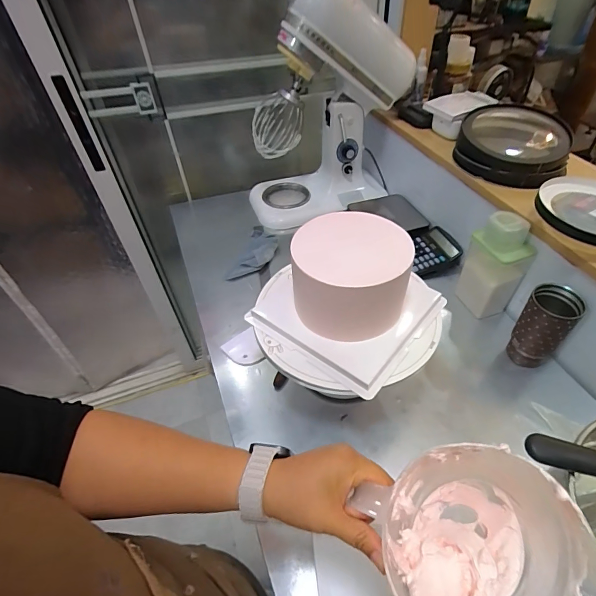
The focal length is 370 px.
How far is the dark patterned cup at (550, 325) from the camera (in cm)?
66.4
